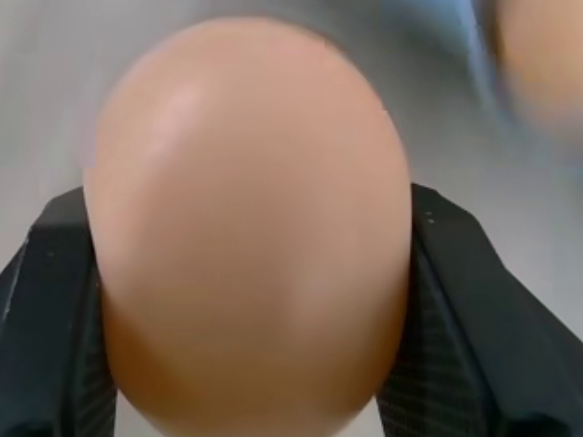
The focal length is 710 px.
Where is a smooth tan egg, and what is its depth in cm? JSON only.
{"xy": [248, 191], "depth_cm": 6.5}
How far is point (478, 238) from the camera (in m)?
0.072
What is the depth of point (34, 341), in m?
0.060
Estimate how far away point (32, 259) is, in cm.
6.9
